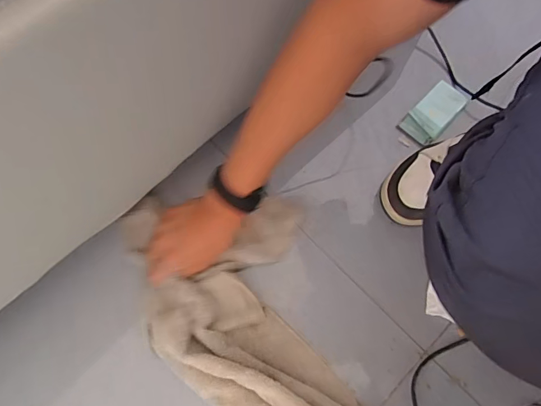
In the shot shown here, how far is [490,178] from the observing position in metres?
0.221

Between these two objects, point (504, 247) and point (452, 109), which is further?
point (452, 109)

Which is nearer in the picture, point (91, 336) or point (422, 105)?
point (91, 336)

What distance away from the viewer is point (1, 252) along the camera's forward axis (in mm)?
439

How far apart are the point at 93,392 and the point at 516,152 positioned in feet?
1.862

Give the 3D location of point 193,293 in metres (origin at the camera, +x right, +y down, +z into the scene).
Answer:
(-0.100, 0.118, 0.534)

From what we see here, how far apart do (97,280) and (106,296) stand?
32 mm

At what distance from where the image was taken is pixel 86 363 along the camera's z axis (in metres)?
0.576

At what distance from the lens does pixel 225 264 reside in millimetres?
553

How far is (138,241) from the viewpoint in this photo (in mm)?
587

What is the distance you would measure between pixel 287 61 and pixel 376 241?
32.2cm

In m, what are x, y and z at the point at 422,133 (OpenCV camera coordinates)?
(0.237, -0.109, 0.639)

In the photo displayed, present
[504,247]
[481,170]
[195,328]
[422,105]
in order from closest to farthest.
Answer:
[504,247]
[481,170]
[195,328]
[422,105]

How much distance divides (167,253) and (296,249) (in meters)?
0.182

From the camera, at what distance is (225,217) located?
49.9 cm

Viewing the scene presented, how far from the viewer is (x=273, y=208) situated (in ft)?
1.968

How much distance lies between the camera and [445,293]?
229 millimetres

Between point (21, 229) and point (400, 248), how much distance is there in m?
0.481

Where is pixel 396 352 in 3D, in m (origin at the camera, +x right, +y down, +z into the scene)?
(0.167, 0.198, 0.546)

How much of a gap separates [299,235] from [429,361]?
23.8 cm

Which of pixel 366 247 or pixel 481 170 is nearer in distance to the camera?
pixel 481 170

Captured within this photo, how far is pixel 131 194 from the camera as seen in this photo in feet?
1.683

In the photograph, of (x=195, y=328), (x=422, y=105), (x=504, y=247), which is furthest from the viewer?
(x=422, y=105)
